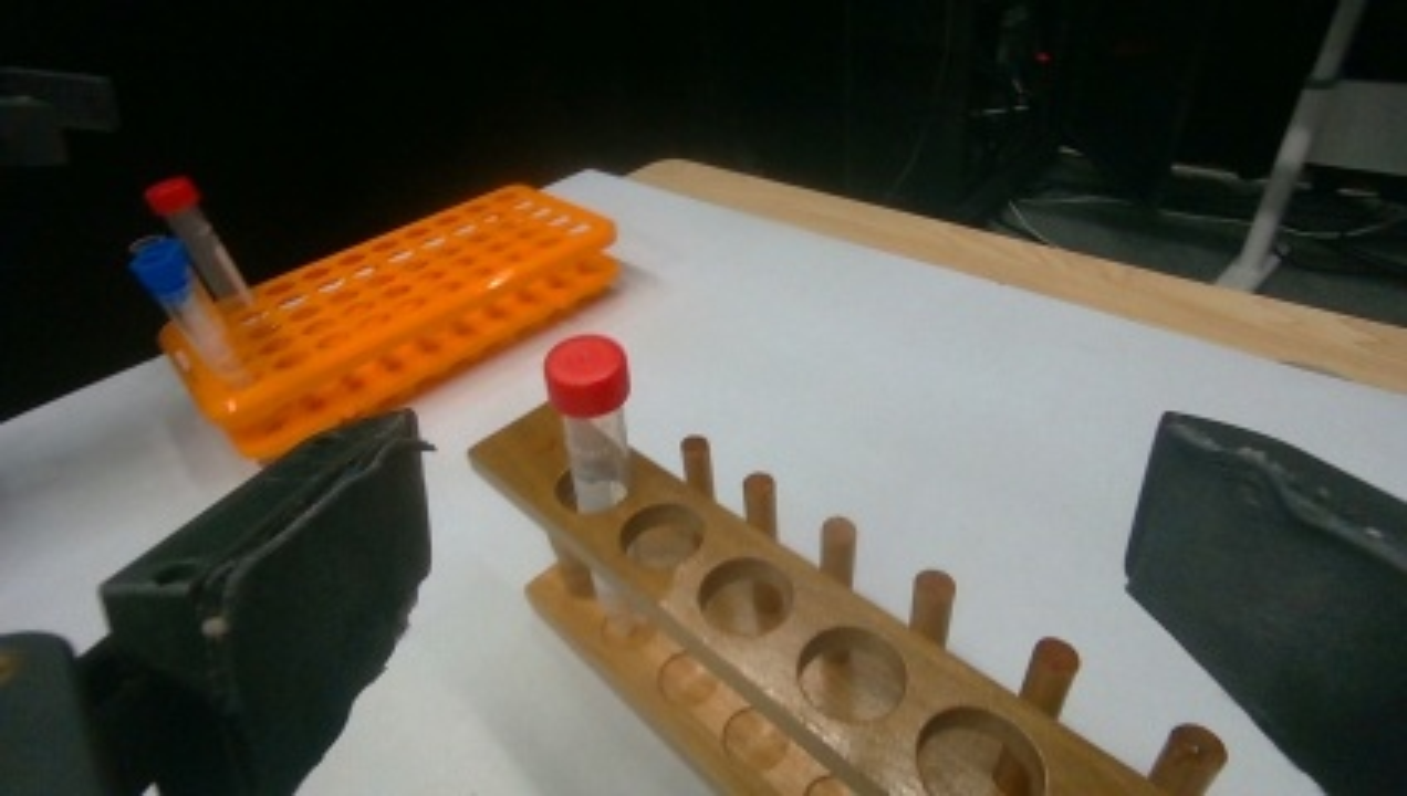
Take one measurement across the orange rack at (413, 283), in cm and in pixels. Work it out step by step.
True size ≈ 23.8 cm
Opposite edges: (198, 400), (613, 222)
Size in pixels = √((613 - 198)² + (400 - 222)²) = 452 px
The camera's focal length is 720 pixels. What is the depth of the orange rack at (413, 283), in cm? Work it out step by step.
Depth = focal length · true size / size in pixels = 720 · 23.8 / 452 = 37.9 cm
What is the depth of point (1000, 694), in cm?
14.5
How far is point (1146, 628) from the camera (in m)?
0.24
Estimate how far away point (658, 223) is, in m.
0.55
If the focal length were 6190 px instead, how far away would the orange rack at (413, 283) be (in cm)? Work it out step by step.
Depth = focal length · true size / size in pixels = 6190 · 23.8 / 452 = 325.9 cm
